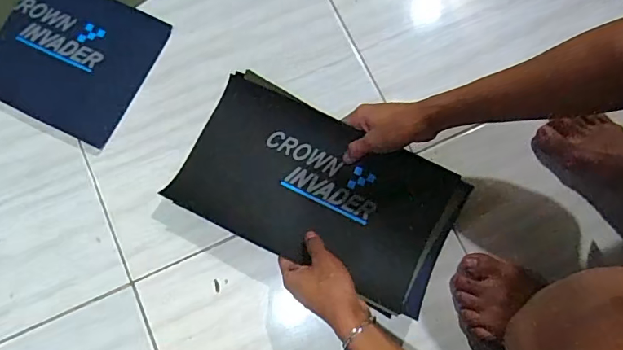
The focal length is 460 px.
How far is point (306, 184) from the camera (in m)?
0.57
